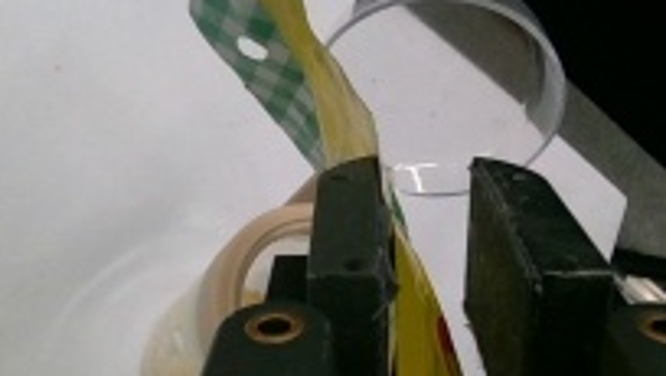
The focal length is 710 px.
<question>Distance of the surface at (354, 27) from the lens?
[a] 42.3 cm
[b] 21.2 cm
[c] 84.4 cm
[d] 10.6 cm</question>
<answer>b</answer>
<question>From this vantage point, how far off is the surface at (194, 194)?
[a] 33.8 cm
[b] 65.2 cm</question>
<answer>a</answer>
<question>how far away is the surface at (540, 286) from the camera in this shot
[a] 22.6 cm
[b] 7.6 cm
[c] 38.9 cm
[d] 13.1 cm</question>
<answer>b</answer>
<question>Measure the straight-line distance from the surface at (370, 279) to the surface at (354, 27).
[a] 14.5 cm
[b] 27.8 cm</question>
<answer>a</answer>
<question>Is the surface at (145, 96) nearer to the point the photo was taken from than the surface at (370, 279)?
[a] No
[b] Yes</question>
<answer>a</answer>
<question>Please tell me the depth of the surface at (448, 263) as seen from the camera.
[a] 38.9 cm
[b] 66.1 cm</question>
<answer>a</answer>
